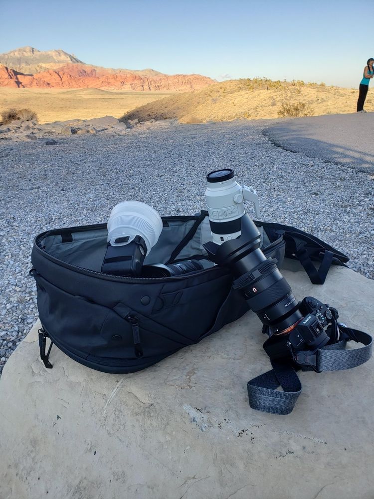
How long do you think the black camera backpack seen at (147, 303) is?
Answer: 19.4 in
Depth of the white telephoto lens seen at (224, 205) from the viewer?
Answer: 29.1 in
